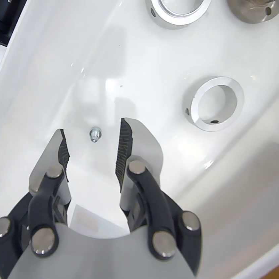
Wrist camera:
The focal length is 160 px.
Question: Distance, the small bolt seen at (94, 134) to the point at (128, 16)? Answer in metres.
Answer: 0.108m

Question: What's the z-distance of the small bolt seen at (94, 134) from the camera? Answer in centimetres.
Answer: 15.6cm

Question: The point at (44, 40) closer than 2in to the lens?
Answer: No

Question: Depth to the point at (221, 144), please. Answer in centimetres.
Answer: 19.4cm

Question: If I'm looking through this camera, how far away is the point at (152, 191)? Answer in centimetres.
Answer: 7.8cm

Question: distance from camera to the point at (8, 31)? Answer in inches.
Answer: 17.6in

